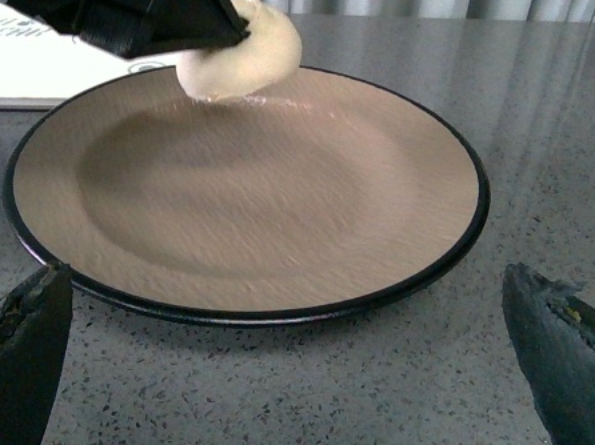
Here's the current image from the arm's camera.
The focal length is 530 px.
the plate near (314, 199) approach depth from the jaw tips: 15 cm
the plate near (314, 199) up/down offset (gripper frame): down 9 cm
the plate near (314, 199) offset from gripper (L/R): right 3 cm
